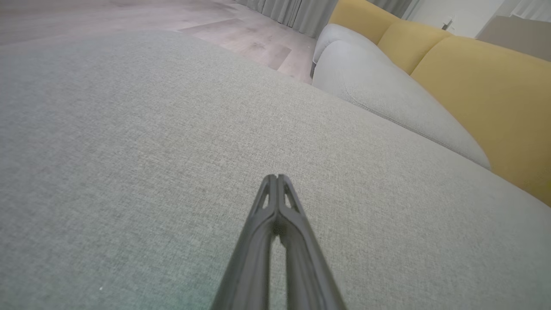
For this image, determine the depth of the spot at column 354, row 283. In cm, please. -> 13.9
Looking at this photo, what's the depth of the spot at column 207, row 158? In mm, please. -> 167
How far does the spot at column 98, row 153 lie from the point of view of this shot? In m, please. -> 0.141
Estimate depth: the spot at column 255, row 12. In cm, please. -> 298.5
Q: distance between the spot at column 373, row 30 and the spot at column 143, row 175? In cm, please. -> 283.9
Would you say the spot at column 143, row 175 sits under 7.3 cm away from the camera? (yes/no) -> no
